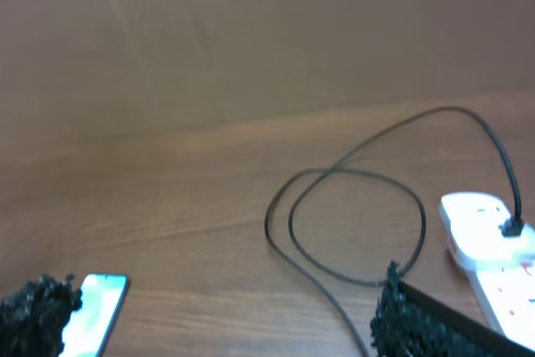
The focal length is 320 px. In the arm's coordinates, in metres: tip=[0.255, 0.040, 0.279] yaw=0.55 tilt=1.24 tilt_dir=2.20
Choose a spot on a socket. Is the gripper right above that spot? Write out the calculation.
Socket: pixel (492, 247)
Going straight down, the gripper lands: below the image
Gap right in the image ≈ 0.213 m
Gap up in the image ≈ 0.136 m
Image right, in the arm's axes = (cos(yaw), sin(yaw)) = (cos(0.55), sin(0.55)) = (0.853, 0.523)
Image up, in the arm's axes = (-sin(yaw), cos(yaw)) = (-0.523, 0.853)
Move = gap right × image right + gap up × image up = 0.213 × (0.853, 0.523) + 0.136 × (-0.523, 0.853) = (0.111, 0.227) m
New position = tip + move = (0.255, 0.040) + (0.111, 0.227) = (0.366, 0.267) m
Length of the move = √(0.111² + 0.227²) = 0.253 m
Lined up (within 0.02 m)? 0.253 ≥ 0.02, so no
